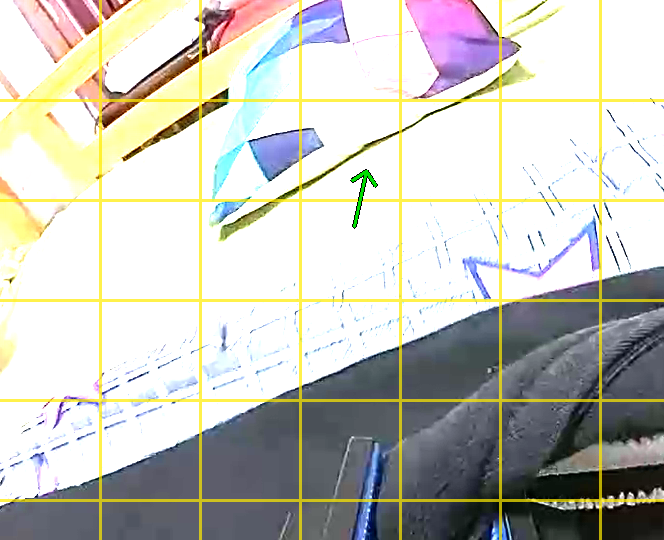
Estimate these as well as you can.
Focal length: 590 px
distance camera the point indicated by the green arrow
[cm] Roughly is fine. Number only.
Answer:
57
